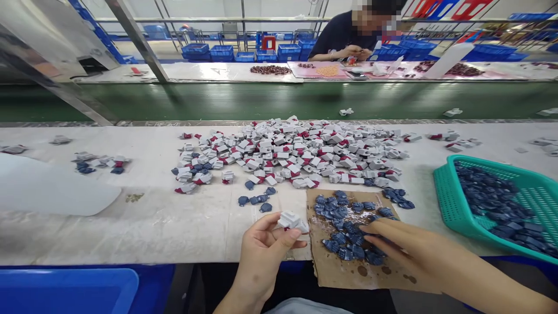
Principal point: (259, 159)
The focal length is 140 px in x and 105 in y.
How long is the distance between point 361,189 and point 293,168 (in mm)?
156

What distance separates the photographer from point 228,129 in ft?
1.35

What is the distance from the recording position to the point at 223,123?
1.431 ft

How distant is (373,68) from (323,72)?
25.0cm

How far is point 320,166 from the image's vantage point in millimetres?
291

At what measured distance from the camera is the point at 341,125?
0.37 meters

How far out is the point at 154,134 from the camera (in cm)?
39.2

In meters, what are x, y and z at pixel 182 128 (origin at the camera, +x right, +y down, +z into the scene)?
(-0.233, -0.124, 0.418)

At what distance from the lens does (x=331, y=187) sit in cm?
28.7

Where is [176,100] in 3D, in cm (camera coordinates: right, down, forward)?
(-46.5, -43.4, 77.3)

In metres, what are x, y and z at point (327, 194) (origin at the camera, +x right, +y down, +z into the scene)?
(0.136, 0.095, 0.276)

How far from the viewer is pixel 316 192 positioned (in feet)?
0.92

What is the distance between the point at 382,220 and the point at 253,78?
847 mm

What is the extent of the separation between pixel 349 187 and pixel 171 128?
50.7 cm

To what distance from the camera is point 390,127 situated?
41.4 centimetres

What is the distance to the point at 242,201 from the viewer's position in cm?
25.9

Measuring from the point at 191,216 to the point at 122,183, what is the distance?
18.8cm

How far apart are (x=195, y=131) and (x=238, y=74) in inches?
24.41
